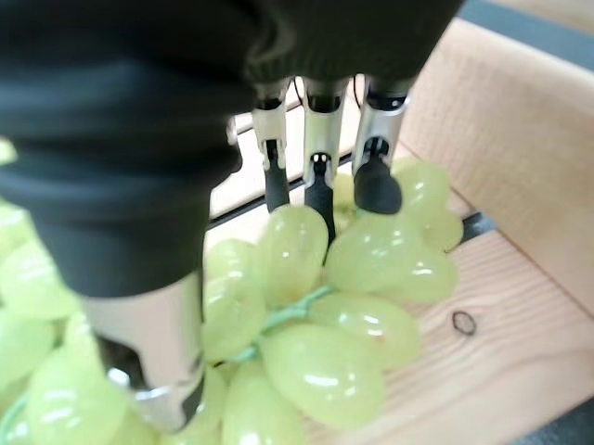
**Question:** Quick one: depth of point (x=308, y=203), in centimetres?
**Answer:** Roughly 15.2 cm.

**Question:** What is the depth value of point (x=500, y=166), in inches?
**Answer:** Roughly 6.0 in.

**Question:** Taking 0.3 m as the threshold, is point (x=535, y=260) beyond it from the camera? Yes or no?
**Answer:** No.

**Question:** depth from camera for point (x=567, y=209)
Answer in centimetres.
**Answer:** Roughly 13.3 cm.

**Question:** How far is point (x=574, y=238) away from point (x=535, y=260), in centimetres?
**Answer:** Roughly 2.6 cm.

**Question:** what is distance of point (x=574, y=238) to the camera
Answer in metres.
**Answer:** Roughly 0.136 m.

